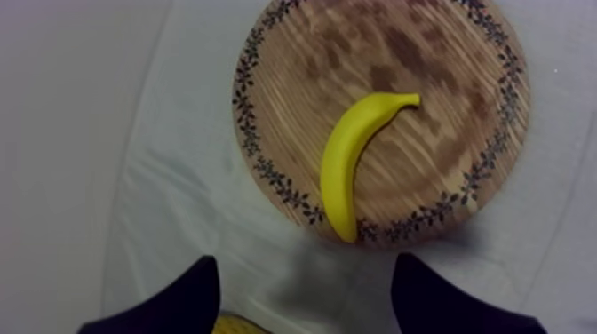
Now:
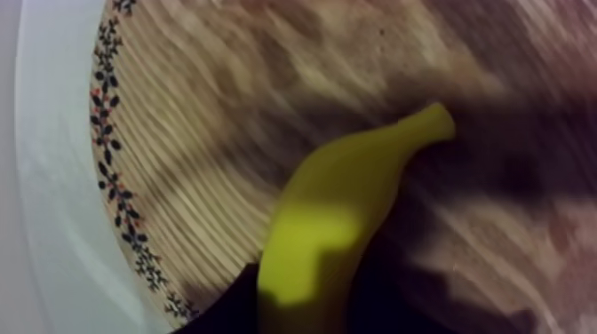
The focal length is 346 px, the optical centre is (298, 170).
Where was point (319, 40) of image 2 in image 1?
[349, 52]
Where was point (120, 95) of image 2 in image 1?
[258, 61]
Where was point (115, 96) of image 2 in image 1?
[255, 61]
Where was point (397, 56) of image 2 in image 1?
[374, 60]
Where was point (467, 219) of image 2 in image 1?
[395, 118]
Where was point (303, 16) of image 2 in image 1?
[345, 43]
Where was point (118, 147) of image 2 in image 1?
[251, 84]
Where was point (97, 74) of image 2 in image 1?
[246, 50]
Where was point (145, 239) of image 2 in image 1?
[254, 128]
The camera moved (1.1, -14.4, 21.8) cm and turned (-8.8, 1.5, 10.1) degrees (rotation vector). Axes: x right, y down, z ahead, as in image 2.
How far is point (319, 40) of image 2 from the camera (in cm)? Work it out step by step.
In image 1: (349, 52)
Lens distortion: too large to triangulate
Depth ≈ 12.8 cm
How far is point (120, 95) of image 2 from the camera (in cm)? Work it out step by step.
In image 1: (258, 61)
Lens distortion: too large to triangulate
Depth ≈ 17.4 cm
